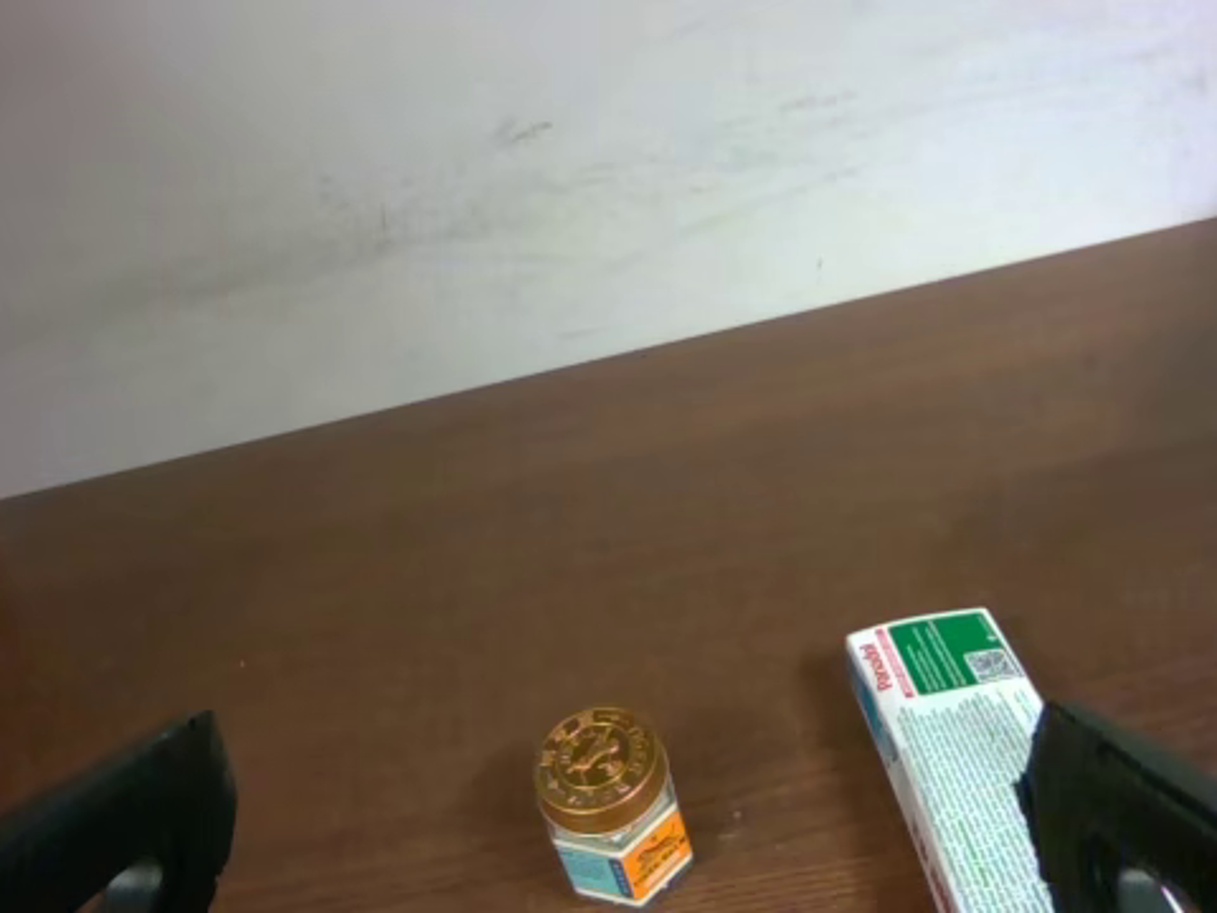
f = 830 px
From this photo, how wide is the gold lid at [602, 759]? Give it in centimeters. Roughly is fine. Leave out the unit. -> 4
